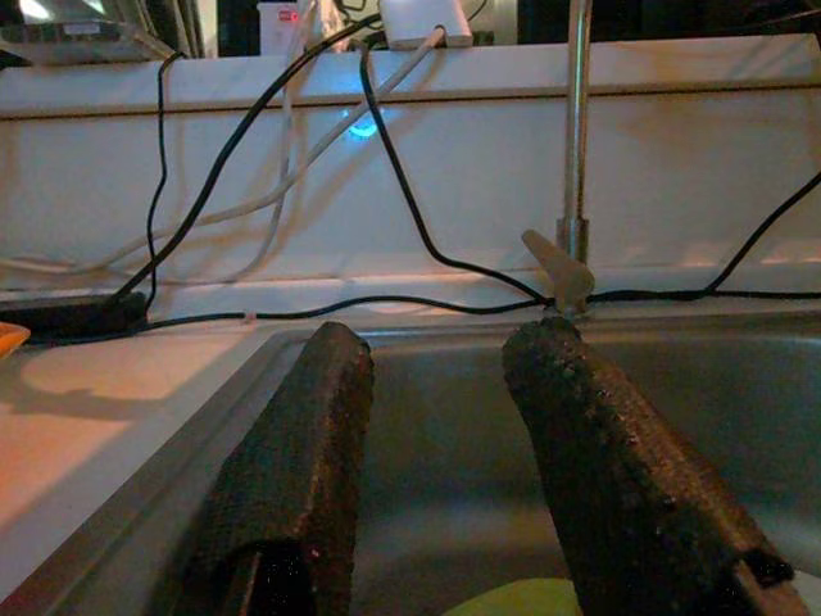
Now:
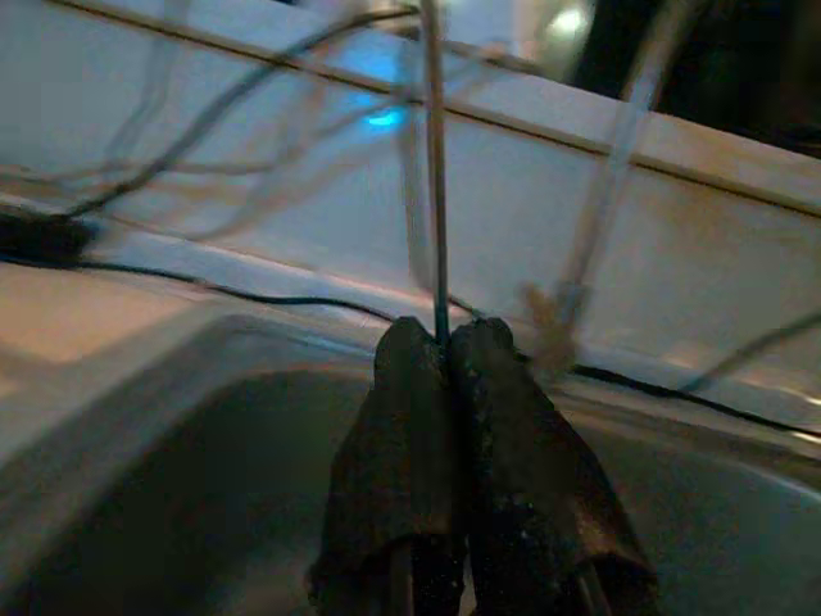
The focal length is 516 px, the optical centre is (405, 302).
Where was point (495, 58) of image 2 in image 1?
[441, 42]
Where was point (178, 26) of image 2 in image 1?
[165, 104]
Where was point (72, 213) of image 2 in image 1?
[126, 288]
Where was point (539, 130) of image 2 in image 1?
[500, 93]
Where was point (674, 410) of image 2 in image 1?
[701, 306]
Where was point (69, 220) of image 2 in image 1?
[127, 293]
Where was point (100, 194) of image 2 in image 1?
[145, 265]
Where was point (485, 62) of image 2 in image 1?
[434, 49]
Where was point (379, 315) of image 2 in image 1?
[410, 299]
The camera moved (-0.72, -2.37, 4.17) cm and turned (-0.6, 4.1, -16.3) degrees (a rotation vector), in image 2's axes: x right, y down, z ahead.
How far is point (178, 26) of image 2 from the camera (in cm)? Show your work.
Same point in image 1: (165, 104)
Lens distortion: small
Without the rotation = (165, 104) rotated by (0.6, -4.1, 16.3) degrees = (187, 24)
Parallax in x = 187 - 178 = 9 px, too small to triangulate
Depth: about 38.9 cm
